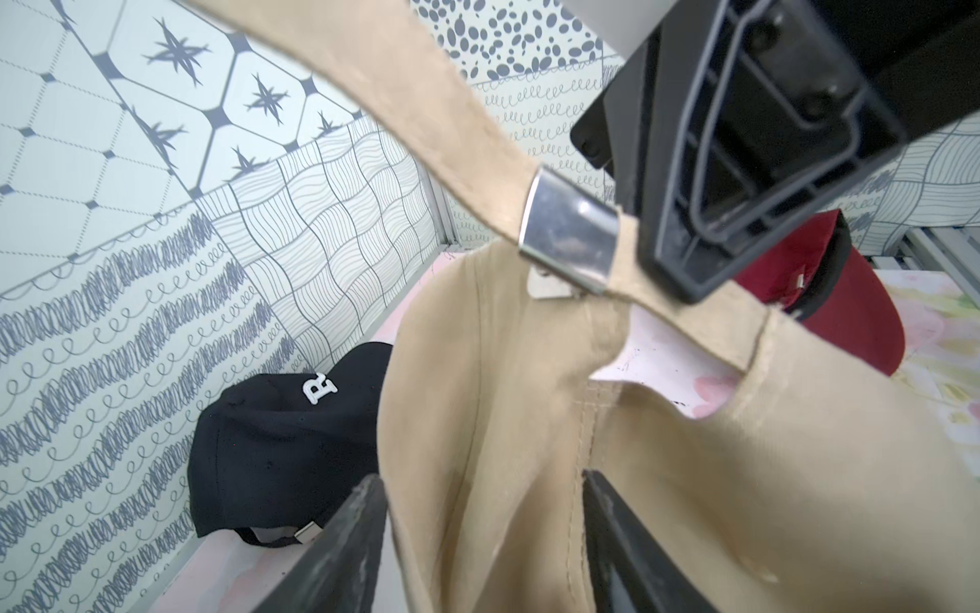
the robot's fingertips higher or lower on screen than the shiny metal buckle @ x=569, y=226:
Lower.
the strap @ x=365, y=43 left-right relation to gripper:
Left.
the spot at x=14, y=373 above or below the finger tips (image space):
Above.
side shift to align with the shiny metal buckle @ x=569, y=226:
Right by 0.7in.
